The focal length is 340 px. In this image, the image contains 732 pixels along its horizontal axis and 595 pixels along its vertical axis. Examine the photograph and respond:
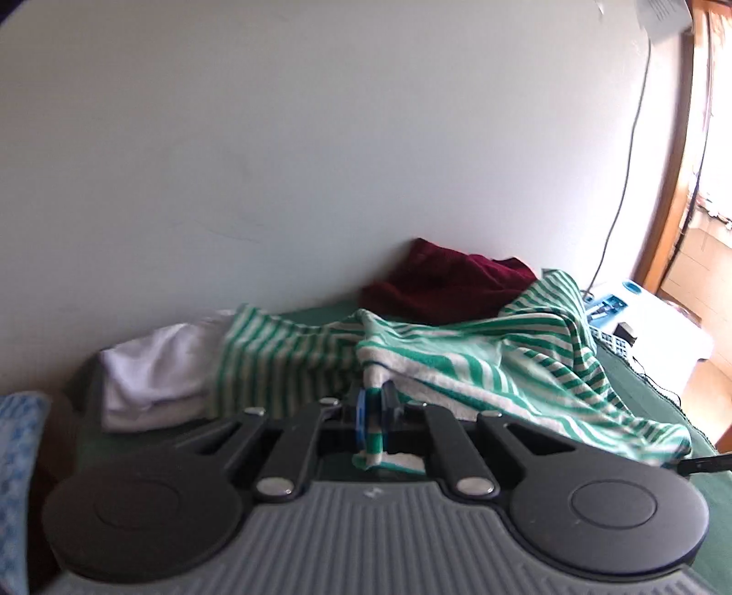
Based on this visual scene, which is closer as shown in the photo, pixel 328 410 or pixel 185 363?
pixel 328 410

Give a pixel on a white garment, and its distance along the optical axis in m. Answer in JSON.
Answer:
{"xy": [156, 371], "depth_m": 0.310}

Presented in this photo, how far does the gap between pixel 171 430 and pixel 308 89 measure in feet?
1.387

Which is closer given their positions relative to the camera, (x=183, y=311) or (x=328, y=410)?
(x=328, y=410)

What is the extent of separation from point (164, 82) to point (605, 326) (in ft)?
2.895

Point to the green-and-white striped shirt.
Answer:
[481, 362]

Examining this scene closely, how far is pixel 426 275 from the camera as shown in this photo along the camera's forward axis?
1.784 feet

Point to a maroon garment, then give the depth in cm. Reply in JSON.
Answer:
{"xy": [449, 284], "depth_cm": 52.7}

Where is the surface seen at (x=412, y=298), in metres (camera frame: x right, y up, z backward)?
(0.051, 0.010, -0.512)

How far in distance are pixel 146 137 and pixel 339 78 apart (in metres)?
0.250

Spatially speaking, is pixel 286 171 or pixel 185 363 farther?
pixel 286 171

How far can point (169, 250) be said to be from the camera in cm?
38.1

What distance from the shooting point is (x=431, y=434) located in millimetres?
82

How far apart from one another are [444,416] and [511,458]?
28 millimetres

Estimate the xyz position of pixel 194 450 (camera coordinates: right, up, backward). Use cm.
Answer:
(-4.6, -3.6, -7.0)

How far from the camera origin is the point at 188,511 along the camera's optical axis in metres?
0.047

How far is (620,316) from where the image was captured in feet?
2.421

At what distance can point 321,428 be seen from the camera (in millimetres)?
91

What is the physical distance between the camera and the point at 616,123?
62.7 centimetres

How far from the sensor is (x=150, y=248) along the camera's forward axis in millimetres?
366
